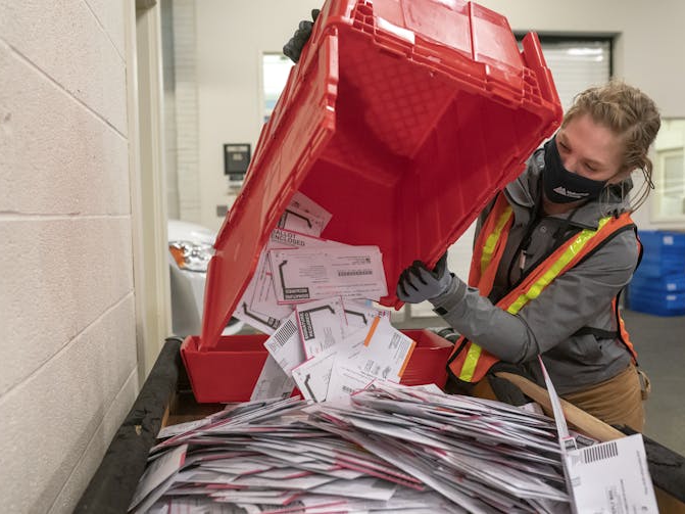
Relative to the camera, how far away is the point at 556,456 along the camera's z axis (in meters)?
0.82

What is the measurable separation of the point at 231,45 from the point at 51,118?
4.80m

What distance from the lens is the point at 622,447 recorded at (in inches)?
29.9

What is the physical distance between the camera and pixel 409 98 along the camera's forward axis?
3.45ft

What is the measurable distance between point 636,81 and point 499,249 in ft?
16.9

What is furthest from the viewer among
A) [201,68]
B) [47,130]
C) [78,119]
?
[201,68]

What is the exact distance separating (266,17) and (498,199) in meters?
4.41

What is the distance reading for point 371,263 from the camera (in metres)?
1.23

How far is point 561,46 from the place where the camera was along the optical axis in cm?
569

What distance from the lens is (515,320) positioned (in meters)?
1.23

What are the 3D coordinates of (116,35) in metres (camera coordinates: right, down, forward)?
(-0.50, -0.49, 1.27)

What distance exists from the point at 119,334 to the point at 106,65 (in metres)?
0.55

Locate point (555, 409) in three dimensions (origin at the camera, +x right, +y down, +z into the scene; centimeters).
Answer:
(33, 23, 86)

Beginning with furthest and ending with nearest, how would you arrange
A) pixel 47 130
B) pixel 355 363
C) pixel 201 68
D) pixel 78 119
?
pixel 201 68
pixel 355 363
pixel 78 119
pixel 47 130

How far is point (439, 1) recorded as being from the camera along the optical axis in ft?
2.72

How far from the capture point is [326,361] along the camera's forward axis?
1.09 meters

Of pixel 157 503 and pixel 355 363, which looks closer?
pixel 157 503

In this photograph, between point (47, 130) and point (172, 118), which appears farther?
point (172, 118)

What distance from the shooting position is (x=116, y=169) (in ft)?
3.96

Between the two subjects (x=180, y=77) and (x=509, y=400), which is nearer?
(x=509, y=400)

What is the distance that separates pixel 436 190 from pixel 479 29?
371mm

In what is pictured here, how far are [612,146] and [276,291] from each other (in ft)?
2.58

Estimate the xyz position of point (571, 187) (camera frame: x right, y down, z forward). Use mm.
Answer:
(508, -154, 1240)
